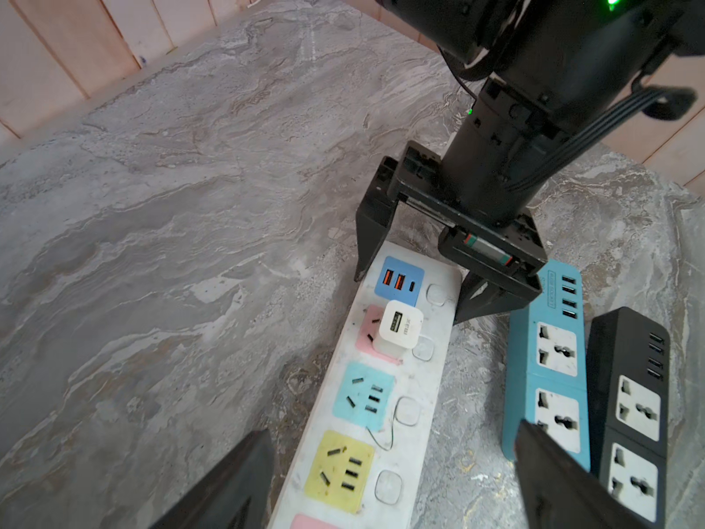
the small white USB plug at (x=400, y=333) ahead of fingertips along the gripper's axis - 9.2 cm.
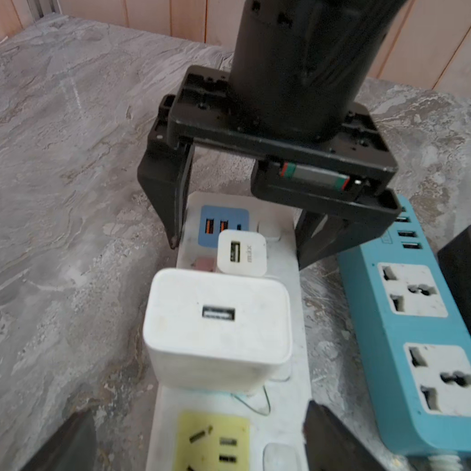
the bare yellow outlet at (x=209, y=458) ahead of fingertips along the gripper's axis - 1.9 cm.
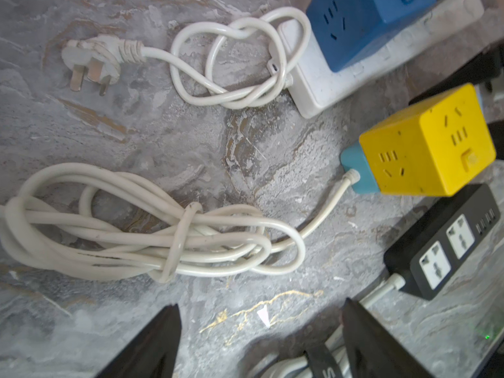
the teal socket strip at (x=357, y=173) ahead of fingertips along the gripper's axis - 13.7 cm.
